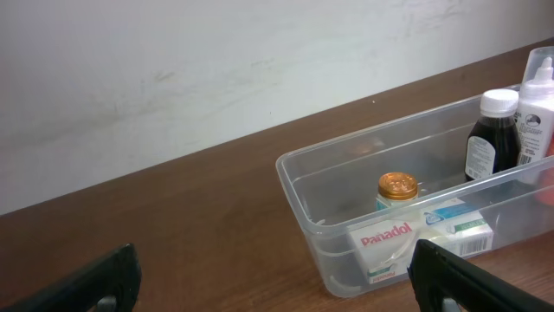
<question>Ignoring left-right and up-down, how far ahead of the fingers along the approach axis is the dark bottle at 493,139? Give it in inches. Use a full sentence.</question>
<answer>The approach-axis offset between the TCP and the dark bottle at 493,139 is 7.9 in.</answer>
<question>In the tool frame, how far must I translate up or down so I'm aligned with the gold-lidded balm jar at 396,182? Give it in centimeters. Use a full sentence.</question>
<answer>The up/down move of the end effector in its own frame that lines it up with the gold-lidded balm jar at 396,182 is 8.3 cm down.</answer>
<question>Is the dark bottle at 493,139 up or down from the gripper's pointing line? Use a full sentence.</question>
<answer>To aim directly at the dark bottle at 493,139, the end effector must shift, in its own frame, down.</answer>
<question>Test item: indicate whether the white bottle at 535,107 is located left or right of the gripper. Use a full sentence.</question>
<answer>To bring the tool in line with the white bottle at 535,107, nudge it right.</answer>
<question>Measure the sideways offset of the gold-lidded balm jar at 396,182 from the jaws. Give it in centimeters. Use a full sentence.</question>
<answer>The sideways correction needed to align the end effector with the gold-lidded balm jar at 396,182 is 12.6 cm right.</answer>
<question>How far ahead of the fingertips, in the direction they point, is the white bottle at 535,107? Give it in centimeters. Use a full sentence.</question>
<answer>The fingertips would draw level with the white bottle at 535,107 after a forward move of 19.9 cm.</answer>
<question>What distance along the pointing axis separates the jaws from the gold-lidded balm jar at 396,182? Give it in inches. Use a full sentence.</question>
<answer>Ignoring sideways offset, the gold-lidded balm jar at 396,182 is ahead of the fingertips along the gripper's axis by 7.2 in.</answer>
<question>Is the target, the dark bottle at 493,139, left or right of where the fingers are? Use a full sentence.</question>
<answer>To bring the tool in line with the dark bottle at 493,139, nudge it right.</answer>
